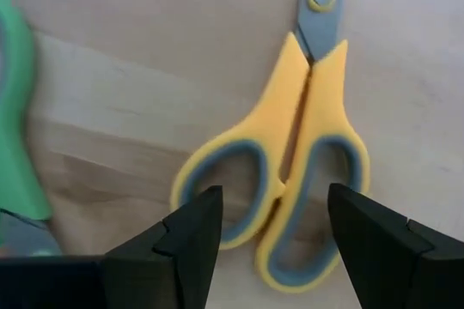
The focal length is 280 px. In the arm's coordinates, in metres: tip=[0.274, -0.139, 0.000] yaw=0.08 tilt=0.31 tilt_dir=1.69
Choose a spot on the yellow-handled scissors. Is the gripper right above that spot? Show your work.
Yellow-handled scissors: pixel (323, 103)
Going straight down, the gripper lands at: (280, 197)
Gap right in the picture ≈ 0.017 m
Gap up in the picture ≈ 0.038 m
Picture right, in the arm's axes = (cos(yaw), sin(yaw)) = (cos(0.08), sin(0.08)) = (0.997, 0.080)
Picture up, in the arm's axes = (-sin(yaw), cos(yaw)) = (-0.080, 0.997)
Move = gap right · picture right + gap up · picture up = 0.017 · (0.997, 0.080) + 0.038 · (-0.080, 0.997) = (0.014, 0.039) m
New position = tip + move = (0.274, -0.139) + (0.014, 0.039) = (0.288, -0.100) m
Length of the move = √(0.014² + 0.039²) = 0.041 m
Lined up (within 0.02 m)? 0.041 ≥ 0.02, so no
